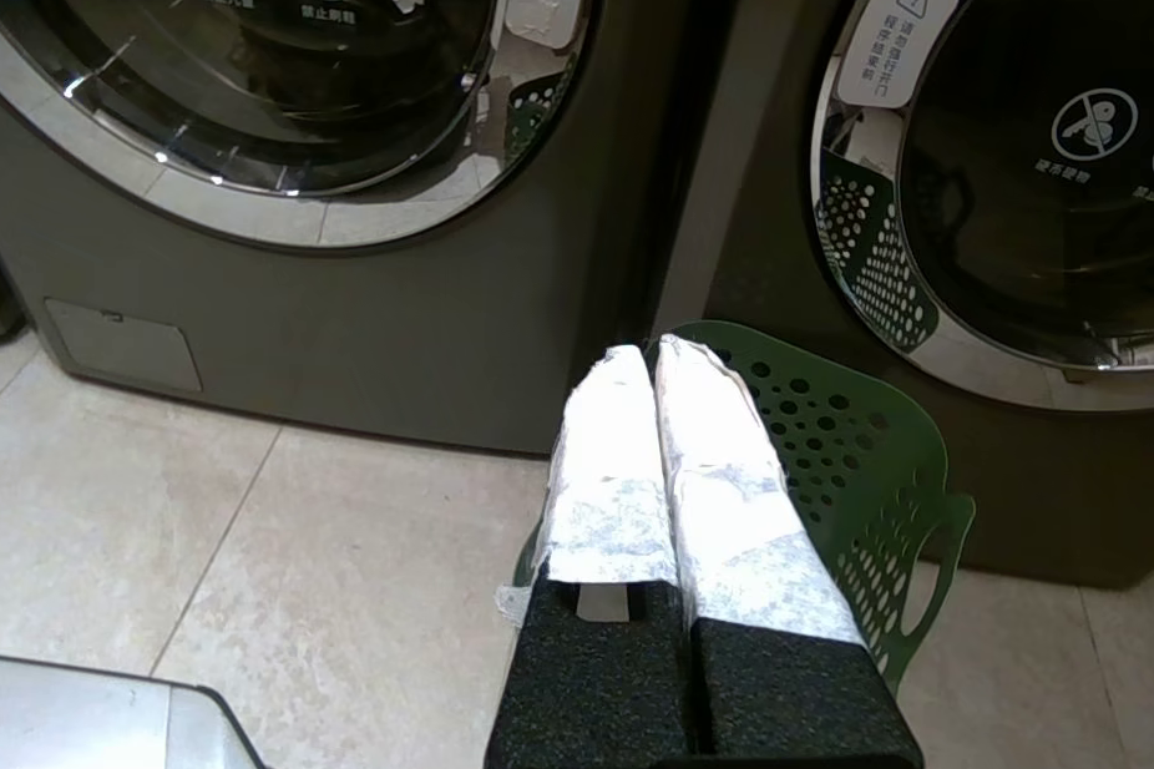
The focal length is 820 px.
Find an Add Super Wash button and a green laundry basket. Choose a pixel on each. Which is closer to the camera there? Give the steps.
Add Super Wash button: at (911, 3), depth ≈ 51.5 cm
Green laundry basket: at (856, 439), depth ≈ 75.6 cm
Depths: 51.5 < 75.6
Answer: Add Super Wash button
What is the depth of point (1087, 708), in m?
0.858
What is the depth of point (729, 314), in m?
0.753
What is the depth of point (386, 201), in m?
0.711
